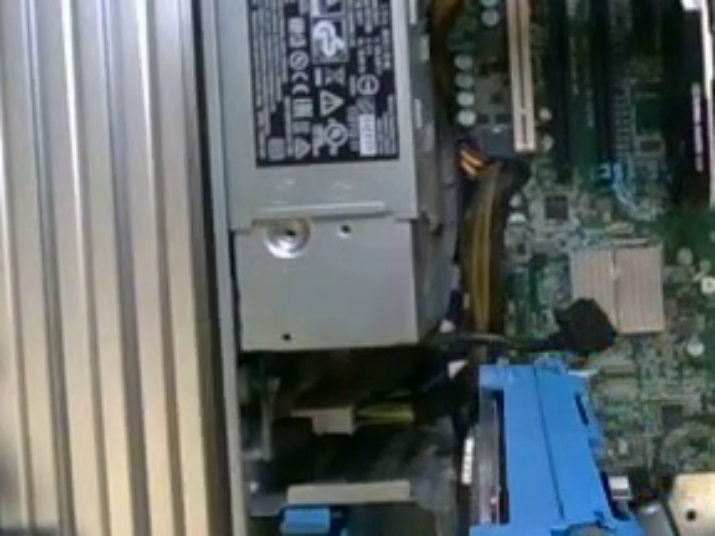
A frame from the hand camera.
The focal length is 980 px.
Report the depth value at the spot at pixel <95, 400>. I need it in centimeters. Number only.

54.0

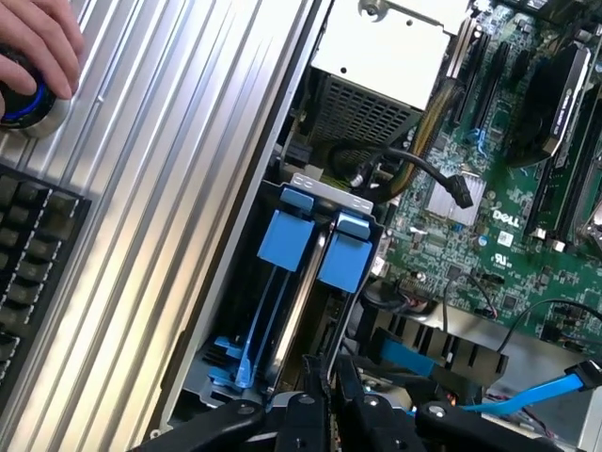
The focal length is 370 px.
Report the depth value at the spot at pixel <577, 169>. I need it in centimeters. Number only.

34.1

